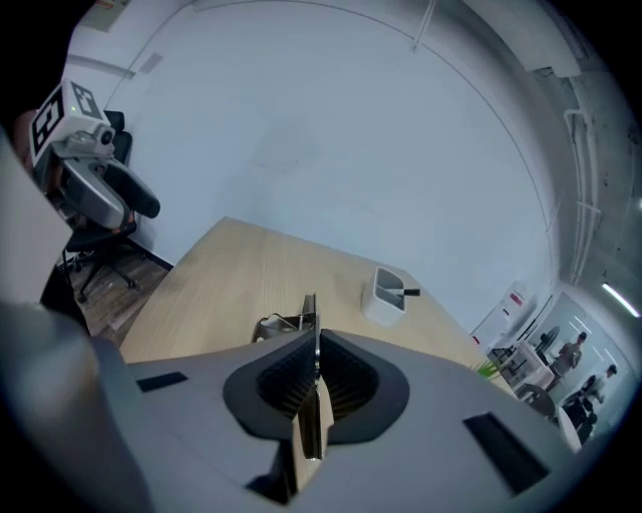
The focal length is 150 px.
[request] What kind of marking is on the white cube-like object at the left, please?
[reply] Black-and-white square marker patterns
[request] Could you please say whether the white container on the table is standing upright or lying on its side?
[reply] The white container is standing upright.
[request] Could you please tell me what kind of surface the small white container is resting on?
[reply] A light wood-coloured tabletop
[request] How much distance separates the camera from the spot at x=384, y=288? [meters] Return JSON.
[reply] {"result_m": 0.419}
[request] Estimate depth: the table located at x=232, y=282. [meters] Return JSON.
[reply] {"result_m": 0.270}
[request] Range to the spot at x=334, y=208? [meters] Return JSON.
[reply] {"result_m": 0.775}
